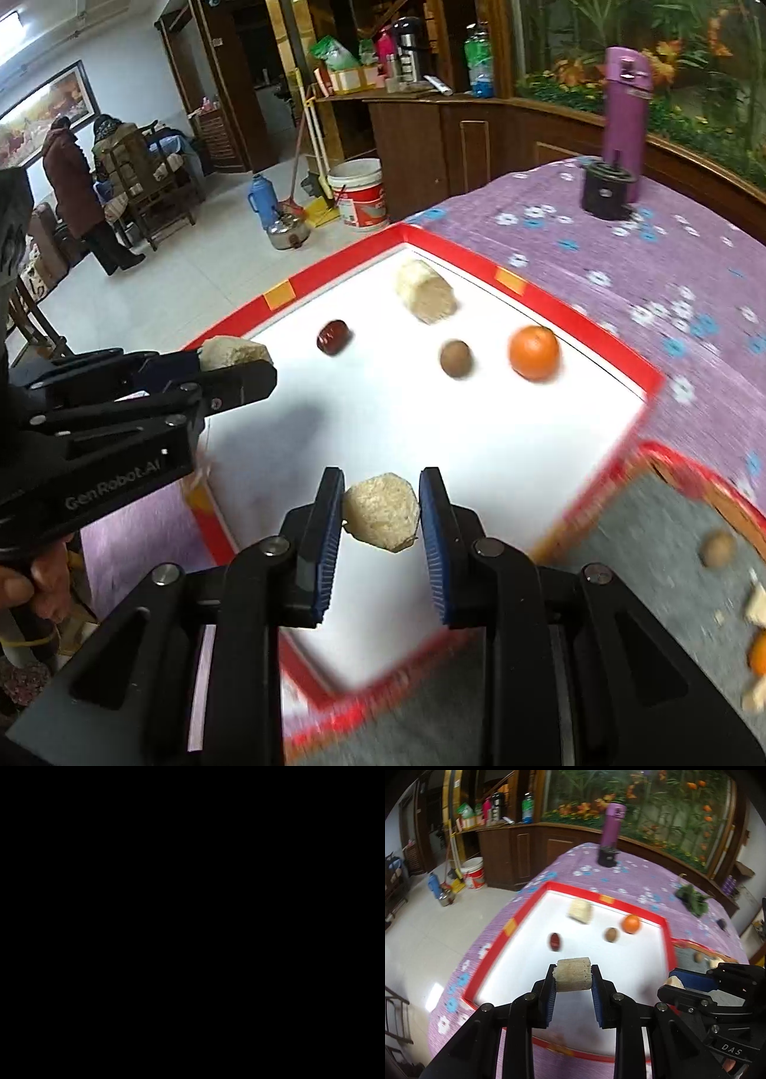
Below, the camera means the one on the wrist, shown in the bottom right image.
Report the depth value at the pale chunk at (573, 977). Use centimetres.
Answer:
10.0 centimetres
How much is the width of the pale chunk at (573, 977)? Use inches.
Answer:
1.1 inches
